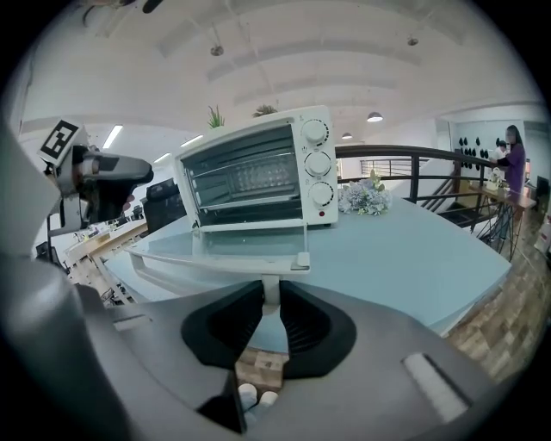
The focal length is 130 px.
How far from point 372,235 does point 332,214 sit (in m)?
0.10

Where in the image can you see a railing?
[414, 164]

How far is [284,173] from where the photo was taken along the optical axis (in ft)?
1.64

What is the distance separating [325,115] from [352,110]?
241.26 inches

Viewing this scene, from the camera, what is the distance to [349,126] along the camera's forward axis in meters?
4.45

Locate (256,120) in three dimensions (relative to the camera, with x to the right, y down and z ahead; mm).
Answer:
(-39, -204, 232)

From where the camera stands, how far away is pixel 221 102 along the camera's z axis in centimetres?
284.4

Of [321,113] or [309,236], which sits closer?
[321,113]

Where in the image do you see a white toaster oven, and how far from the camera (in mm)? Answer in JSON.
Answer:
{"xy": [257, 171], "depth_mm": 516}

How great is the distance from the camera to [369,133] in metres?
3.95

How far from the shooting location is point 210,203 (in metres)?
0.42

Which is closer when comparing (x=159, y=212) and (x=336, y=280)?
(x=336, y=280)

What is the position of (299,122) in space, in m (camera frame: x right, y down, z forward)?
(0.048, -0.186, 0.218)

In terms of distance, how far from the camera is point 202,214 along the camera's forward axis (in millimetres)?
379

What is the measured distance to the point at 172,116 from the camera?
1.63 metres

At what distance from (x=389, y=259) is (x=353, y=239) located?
0.279 feet

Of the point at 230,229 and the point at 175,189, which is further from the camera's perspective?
the point at 175,189

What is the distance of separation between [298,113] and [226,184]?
408mm

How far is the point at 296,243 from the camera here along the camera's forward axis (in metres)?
0.28
